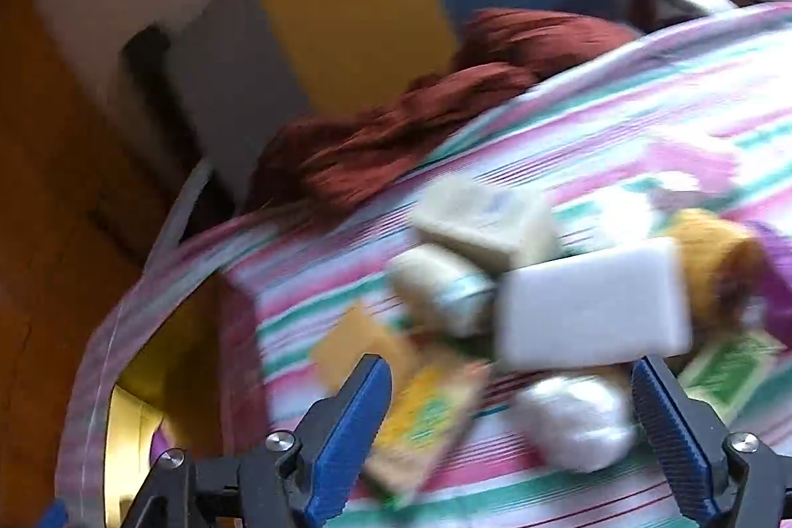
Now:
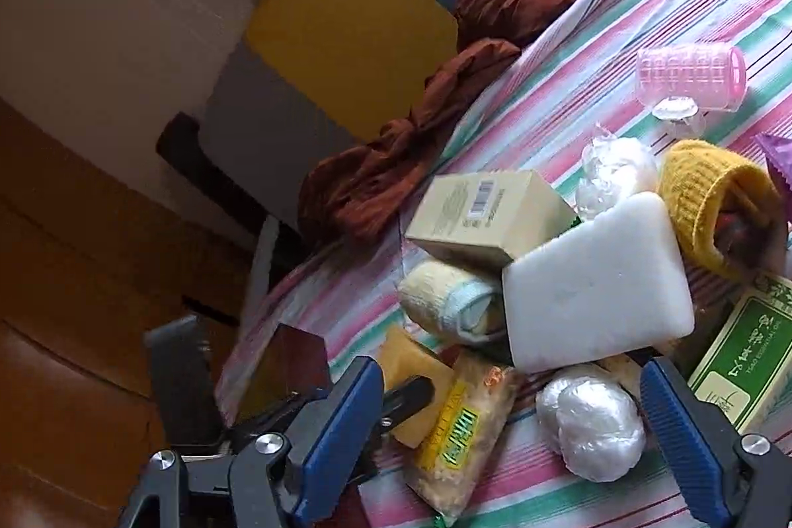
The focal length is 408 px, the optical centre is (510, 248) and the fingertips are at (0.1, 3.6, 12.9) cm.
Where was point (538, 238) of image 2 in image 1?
[543, 252]
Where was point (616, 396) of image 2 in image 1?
[614, 396]
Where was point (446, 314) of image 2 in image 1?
[440, 301]
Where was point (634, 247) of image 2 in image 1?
[648, 279]
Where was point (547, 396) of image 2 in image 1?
[533, 392]
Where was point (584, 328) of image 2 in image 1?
[590, 336]
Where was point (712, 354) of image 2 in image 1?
[687, 374]
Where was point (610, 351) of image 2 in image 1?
[610, 359]
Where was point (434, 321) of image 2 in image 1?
[424, 305]
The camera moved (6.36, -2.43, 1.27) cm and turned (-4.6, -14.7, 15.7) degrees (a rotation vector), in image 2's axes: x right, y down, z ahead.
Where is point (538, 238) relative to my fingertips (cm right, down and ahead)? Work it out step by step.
Match in image 1: (543, 252)
Lens distortion: small
Corrected for the turn = (543, 252) rotated by (4.6, 14.7, -15.7) degrees = (647, 194)
Disparity in x = 647 − 538 = 109 px
Pixels from centre = 647 − 510 = 137 px
Depth = (focal length × move right − pixels from centre × move ahead) / disparity = (408 × 6.36 − 137 × 1.27) / 109 = (2594.88 − 173.99) / 109 = 2420.89 / 109 = 22.2 cm
Right of the camera = (x − centre x) × depth / focal length = (538 − 510) × 22.2 / 408 = 1.5 cm
Down from the camera = (y − centre y) × depth / focal length = (238 − 248) × 22.2 / 408 = -0.5 cm
From the fingertips = (right, down, depth) − fingertips = (1.5, -0.5, 22.2) − (0.1, 3.6, 12.9) = (1.4, -4.1, 9.3) cm
Between the fingers? no
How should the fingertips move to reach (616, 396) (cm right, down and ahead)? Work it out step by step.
Match in image 1: (614, 396)
Lens distortion: small
Corrected for the turn = (614, 396) rotated by (4.6, 14.7, -15.7) degrees = (768, 324)
Disparity in x = 768 − 616 = 152 px
Pixels from centre = 768 − 510 = 258 px
Depth = (focal length × move right − pixels from centre × move ahead) / disparity = (408 × 6.36 − 258 × 1.27) / 152 = (2594.88 − 327.66) / 152 = 2267.22 / 152 = 14.9 cm
Right of the camera ≈ 4.2 cm
Down from the camera ≈ 5.8 cm
From the fingertips = (right, down, depth) − fingertips = (4.2, 5.8, 14.9) − (0.1, 3.6, 12.9) = (4.1, 2.2, 2.0) cm
Between the fingers? no
